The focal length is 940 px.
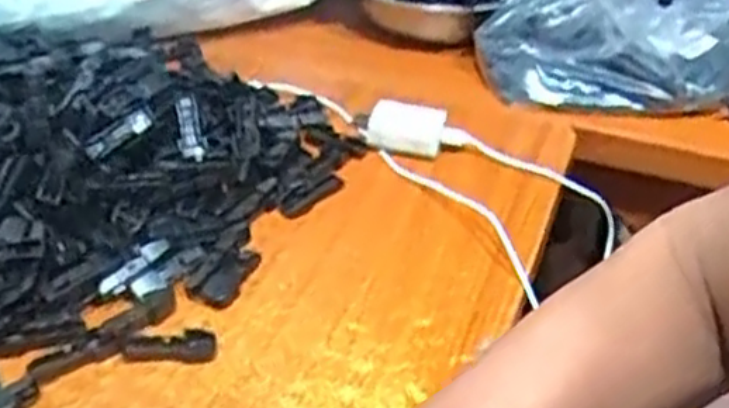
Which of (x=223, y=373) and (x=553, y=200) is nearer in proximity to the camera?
(x=223, y=373)

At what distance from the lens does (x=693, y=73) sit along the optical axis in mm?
771

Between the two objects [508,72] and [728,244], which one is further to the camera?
[508,72]

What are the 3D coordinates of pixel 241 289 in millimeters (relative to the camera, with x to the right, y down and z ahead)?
(-75, 52, 579)

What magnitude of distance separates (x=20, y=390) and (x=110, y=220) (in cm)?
12.1

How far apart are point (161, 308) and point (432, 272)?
170 millimetres

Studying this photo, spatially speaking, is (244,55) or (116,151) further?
(244,55)

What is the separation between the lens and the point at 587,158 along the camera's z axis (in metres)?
0.741

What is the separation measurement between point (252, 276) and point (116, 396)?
0.371 feet

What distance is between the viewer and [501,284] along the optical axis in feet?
1.935

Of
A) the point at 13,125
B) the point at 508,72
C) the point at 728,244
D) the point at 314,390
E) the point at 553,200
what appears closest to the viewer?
the point at 728,244

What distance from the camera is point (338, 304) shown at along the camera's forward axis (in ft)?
1.899

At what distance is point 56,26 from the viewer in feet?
2.492

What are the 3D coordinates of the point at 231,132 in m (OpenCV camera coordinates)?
(-0.094, -0.050, 0.667)

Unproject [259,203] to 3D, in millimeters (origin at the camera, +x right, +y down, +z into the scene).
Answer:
(-71, -1, 641)

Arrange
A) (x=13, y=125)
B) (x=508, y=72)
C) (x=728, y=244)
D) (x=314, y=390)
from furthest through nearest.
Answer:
(x=508, y=72)
(x=13, y=125)
(x=314, y=390)
(x=728, y=244)

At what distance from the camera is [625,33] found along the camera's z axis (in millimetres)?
743

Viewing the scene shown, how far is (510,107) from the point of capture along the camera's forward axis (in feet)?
2.496

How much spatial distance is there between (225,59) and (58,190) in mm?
278

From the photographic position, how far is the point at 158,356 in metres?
0.538

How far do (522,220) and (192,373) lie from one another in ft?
0.833

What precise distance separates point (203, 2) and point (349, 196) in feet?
0.834

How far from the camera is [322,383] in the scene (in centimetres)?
52.3
